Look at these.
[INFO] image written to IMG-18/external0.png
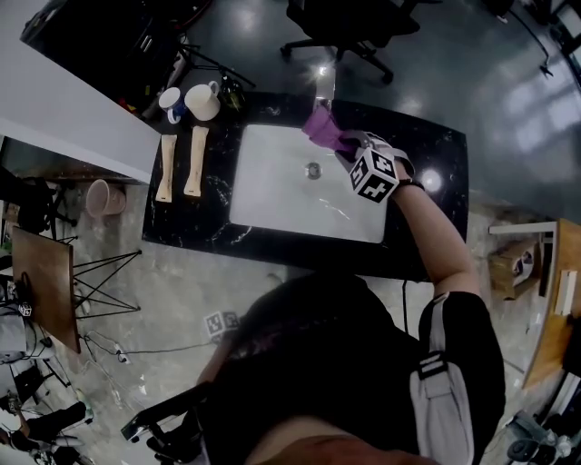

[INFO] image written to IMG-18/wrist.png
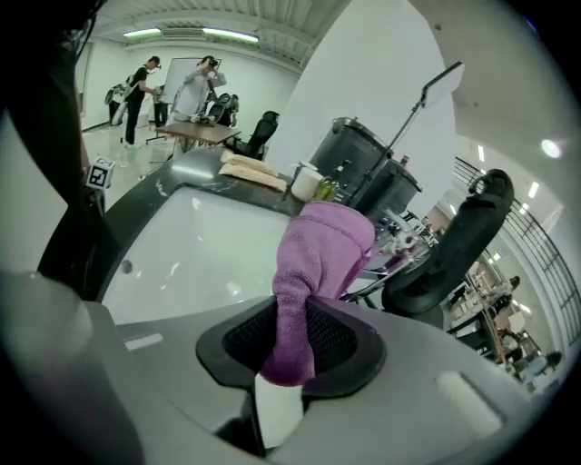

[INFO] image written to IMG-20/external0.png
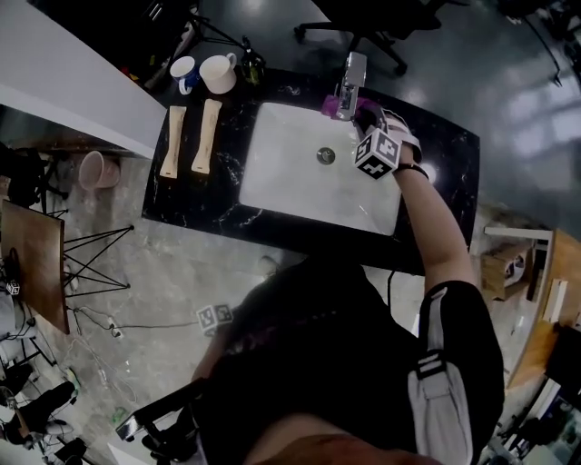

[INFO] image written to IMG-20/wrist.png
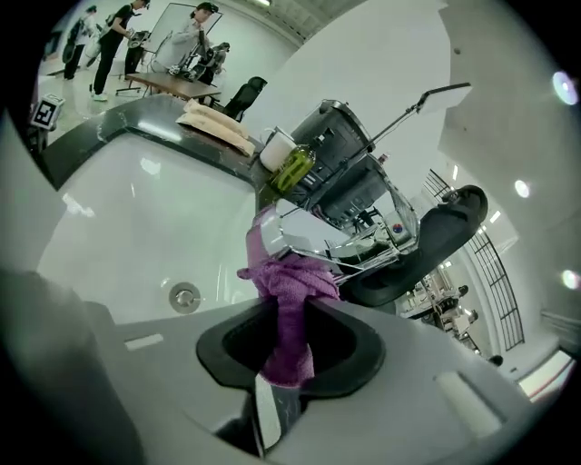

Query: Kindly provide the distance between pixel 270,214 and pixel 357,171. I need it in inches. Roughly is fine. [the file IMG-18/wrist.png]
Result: 42
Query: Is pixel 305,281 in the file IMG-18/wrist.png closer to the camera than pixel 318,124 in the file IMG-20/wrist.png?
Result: yep
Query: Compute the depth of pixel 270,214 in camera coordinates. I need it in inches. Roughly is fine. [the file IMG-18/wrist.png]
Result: 14
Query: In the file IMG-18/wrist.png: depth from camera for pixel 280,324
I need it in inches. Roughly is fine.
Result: 4
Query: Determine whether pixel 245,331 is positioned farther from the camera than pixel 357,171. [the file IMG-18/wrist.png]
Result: nope
